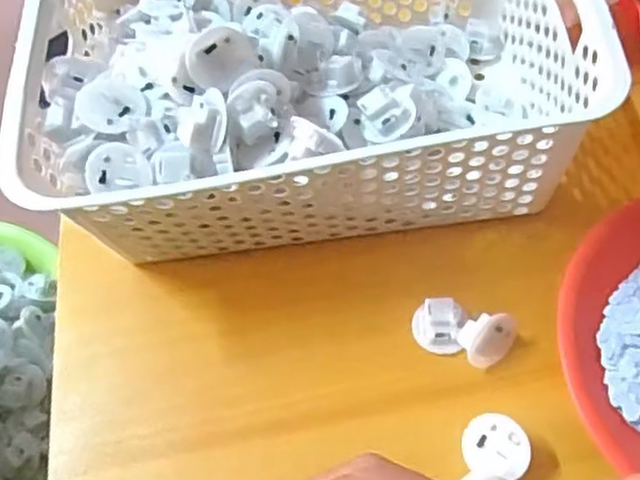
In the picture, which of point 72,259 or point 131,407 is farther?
point 72,259

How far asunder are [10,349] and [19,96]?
0.912ft

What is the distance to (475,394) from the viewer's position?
1.228ft

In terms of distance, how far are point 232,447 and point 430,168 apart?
183 millimetres

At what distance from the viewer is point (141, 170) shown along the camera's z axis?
1.086ft

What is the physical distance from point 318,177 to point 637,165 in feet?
0.737

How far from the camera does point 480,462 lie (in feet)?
1.118

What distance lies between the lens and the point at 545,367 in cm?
37.5

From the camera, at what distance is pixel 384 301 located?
406mm

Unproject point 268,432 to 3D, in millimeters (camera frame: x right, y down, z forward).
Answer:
(-27, 104, 380)

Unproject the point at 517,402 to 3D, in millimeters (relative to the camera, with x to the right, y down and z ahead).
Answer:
(107, 87, 368)

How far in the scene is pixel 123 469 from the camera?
0.370 m

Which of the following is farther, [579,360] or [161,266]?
[161,266]

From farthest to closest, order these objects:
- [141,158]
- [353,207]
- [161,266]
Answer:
[161,266], [353,207], [141,158]

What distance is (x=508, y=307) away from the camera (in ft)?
1.293

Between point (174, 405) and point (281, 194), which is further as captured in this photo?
point (174, 405)

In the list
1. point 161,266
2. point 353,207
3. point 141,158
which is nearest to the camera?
point 141,158

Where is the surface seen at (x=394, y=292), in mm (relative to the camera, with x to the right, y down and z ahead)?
(45, 31, 407)

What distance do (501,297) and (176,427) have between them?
197mm

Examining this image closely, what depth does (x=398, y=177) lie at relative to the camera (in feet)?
1.140

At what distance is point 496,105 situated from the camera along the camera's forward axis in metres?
0.430

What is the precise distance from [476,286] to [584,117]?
0.414 feet

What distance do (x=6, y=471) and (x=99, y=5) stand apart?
0.352m
